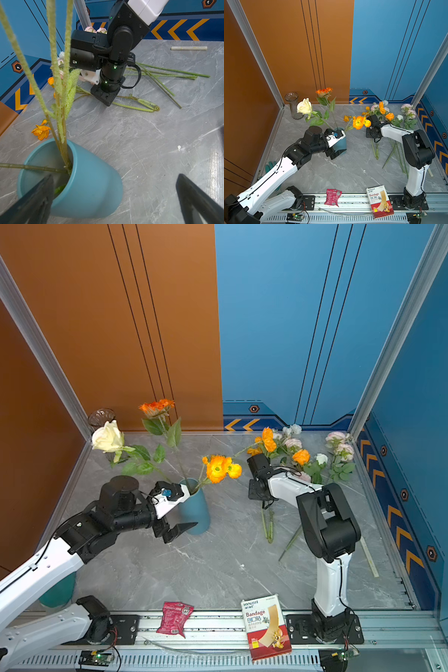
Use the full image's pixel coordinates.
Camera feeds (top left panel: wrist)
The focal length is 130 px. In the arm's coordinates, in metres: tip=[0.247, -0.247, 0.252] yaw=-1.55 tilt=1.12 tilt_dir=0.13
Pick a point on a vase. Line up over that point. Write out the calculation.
Vase: pixel (88, 184)
Spot straight below the gripper: (137, 200)
Offset right in the image: about -0.044 m
Offset up in the image: about 0.008 m
Image right, in the arm's axes = (cos(yaw), sin(yaw)) = (cos(-1.55), sin(-1.55)) = (0.021, -1.000)
Image up, in the arm's axes = (-sin(yaw), cos(yaw)) = (1.000, 0.021)
Move = offset right * image right + offset up * image up = -0.044 * (0.021, -1.000) + 0.008 * (1.000, 0.021) = (0.007, 0.044) m
New position = tip + move = (0.247, -0.247) + (0.007, 0.044) = (0.254, -0.203) m
Distance to move = sqrt(0.007^2 + 0.044^2) = 0.045 m
Lined up before moving (within 0.02 m)? 0.045 >= 0.02, so no
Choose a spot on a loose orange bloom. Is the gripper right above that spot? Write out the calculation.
Loose orange bloom: pixel (42, 131)
Spot straight below the gripper: (137, 200)
Offset right in the image: about -0.282 m
Offset up in the image: about 0.179 m
Image right, in the arm's axes = (cos(yaw), sin(yaw)) = (cos(-1.55), sin(-1.55)) = (0.021, -1.000)
Image up, in the arm's axes = (-sin(yaw), cos(yaw)) = (1.000, 0.021)
Move = offset right * image right + offset up * image up = -0.282 * (0.021, -1.000) + 0.179 * (1.000, 0.021) = (0.173, 0.286) m
New position = tip + move = (0.247, -0.247) + (0.173, 0.286) = (0.420, 0.039) m
Distance to move = sqrt(0.173^2 + 0.286^2) = 0.334 m
Lined up (within 0.02 m)? 0.334 >= 0.02, so no
